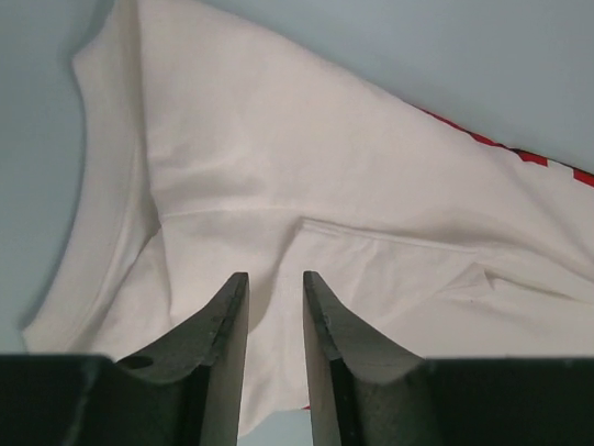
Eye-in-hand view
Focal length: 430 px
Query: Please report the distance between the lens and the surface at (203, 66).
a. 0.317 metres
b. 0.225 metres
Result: b
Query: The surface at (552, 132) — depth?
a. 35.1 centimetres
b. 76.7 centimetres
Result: a
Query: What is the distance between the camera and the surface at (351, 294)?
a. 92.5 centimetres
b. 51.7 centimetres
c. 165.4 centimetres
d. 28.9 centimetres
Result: d
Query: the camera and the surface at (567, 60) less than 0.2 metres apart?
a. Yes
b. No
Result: b
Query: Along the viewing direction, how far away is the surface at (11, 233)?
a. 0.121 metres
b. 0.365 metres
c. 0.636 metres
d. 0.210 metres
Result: d
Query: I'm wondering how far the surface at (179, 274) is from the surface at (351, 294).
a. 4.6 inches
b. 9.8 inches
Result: a
